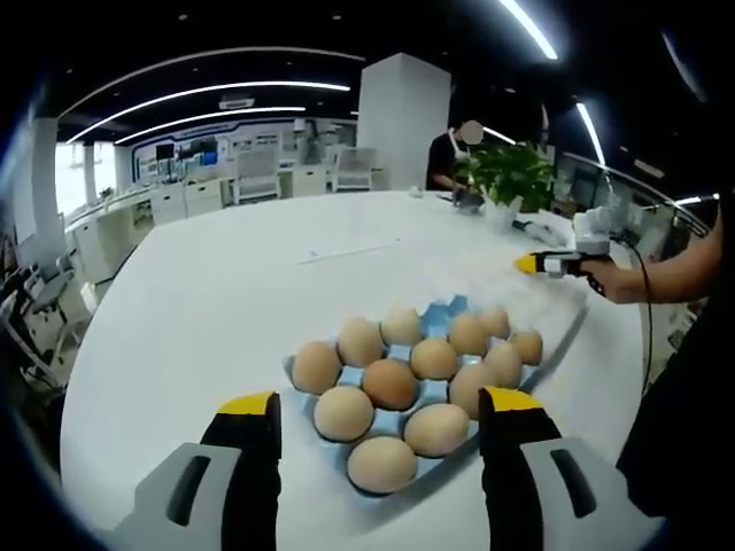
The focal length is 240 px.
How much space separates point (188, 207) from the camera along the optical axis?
5.859ft

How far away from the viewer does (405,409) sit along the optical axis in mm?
166

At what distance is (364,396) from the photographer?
0.158m

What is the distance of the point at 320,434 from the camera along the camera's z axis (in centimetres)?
14.5

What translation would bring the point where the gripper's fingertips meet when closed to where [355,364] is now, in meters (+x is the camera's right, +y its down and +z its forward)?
(-0.014, 0.021, 0.073)

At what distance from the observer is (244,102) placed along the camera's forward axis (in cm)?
418.7

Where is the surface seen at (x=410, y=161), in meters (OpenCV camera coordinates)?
(0.481, -1.626, 3.048)

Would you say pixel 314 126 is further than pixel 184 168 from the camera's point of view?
Yes

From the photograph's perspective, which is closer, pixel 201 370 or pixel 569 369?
pixel 201 370

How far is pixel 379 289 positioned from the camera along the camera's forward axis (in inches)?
14.71

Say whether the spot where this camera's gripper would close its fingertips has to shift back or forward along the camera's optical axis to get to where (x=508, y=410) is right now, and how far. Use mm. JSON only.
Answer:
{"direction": "back", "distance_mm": 44}

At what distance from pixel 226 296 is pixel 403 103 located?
3372 millimetres

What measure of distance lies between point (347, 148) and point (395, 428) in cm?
291.1

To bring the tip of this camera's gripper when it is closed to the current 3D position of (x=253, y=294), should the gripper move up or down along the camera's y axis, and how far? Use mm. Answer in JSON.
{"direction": "up", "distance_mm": 28}

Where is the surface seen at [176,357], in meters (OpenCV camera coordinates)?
(-0.237, 0.092, 0.206)

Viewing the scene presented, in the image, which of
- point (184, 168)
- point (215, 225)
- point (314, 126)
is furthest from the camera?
point (314, 126)

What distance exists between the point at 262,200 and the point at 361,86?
272.3cm

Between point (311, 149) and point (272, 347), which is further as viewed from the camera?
point (311, 149)

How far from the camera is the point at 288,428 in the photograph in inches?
6.65

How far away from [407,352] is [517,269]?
0.321 metres

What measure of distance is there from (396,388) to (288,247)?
41.3cm

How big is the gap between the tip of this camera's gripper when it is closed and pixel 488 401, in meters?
0.063

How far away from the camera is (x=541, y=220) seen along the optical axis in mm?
1073

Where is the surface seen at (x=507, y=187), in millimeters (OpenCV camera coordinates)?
(442, -309, 692)

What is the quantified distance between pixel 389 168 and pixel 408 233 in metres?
2.837

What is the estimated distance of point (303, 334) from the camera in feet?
0.902

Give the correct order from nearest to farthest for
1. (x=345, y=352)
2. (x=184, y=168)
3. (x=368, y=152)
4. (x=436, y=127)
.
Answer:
(x=345, y=352), (x=368, y=152), (x=436, y=127), (x=184, y=168)
